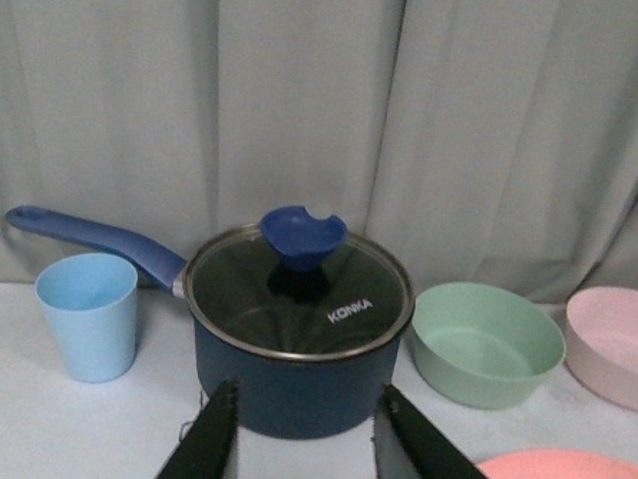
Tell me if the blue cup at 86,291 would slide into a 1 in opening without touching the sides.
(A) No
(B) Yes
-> A
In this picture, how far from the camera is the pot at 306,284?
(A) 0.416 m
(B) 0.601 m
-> A
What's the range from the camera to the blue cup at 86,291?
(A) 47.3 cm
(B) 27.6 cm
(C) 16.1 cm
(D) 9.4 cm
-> A
